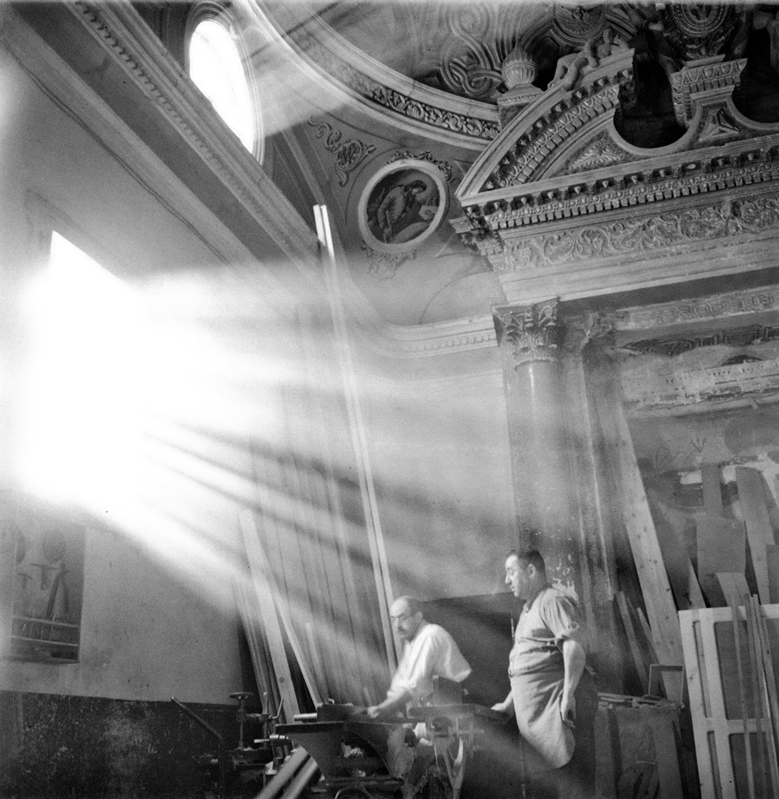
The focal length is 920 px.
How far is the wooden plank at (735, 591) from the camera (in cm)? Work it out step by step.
Edge pixels: (717, 572), (747, 604)
Real span ≈ 35.4 cm
Span in pixels = sqrt((747 - 717)^2 + (604 - 572)^2) = 44 px
Distance = focal length * real span / span in pixels = 920 * 35.4 / 44 = 740.2 cm
